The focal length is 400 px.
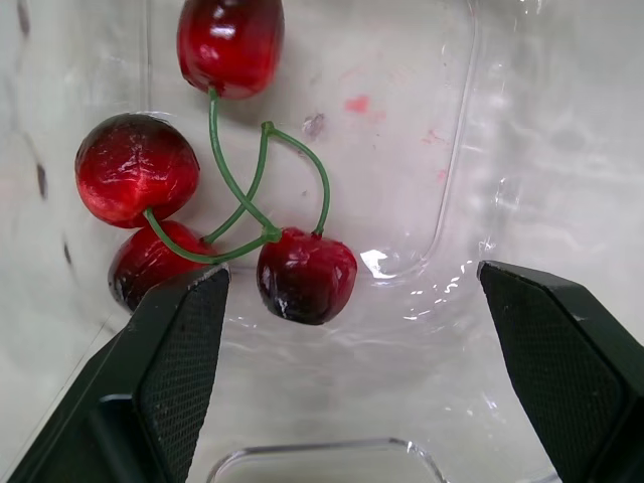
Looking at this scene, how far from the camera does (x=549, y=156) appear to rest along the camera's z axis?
0.144 meters

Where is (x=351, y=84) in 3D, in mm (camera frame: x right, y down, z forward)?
(9, -52, 127)

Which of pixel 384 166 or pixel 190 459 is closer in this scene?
pixel 190 459

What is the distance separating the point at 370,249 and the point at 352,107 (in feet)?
0.166

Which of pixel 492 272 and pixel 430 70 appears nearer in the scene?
pixel 492 272

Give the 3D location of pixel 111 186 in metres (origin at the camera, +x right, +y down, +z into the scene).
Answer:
(-0.053, -0.014, 0.097)

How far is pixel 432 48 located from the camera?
128 millimetres

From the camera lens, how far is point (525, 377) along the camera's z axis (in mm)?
82

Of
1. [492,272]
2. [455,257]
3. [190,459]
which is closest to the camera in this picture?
[190,459]

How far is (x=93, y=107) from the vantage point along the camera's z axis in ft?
0.381

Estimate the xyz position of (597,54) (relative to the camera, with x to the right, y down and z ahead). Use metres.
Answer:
(0.096, -0.065, 0.134)

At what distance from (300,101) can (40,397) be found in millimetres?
143

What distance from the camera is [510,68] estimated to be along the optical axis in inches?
5.24

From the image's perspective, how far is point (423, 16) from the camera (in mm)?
124

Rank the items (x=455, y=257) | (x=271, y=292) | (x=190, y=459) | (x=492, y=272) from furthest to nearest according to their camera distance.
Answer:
1. (x=455, y=257)
2. (x=271, y=292)
3. (x=492, y=272)
4. (x=190, y=459)

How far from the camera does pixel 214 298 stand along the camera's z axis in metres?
0.092

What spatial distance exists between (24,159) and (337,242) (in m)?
0.099

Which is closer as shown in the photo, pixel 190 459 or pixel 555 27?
pixel 190 459

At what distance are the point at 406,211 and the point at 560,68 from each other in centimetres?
7.3

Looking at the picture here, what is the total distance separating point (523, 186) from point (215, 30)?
11.9 cm

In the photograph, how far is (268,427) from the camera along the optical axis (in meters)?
0.162

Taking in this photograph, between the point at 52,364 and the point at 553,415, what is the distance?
15.7cm

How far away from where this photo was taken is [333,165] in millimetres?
134
